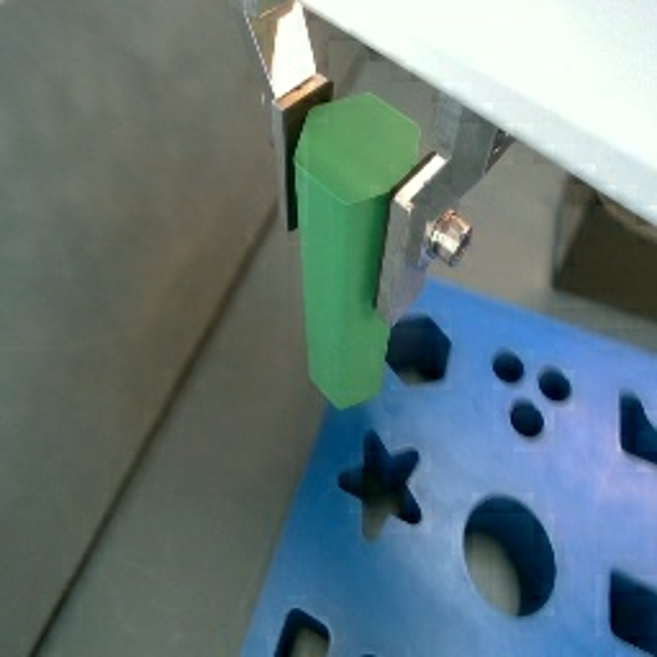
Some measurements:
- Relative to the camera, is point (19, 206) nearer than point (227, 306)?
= yes
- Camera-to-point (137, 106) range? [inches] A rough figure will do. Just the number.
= 11
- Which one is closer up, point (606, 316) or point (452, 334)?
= point (452, 334)
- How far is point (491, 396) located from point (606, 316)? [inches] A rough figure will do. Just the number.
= 6
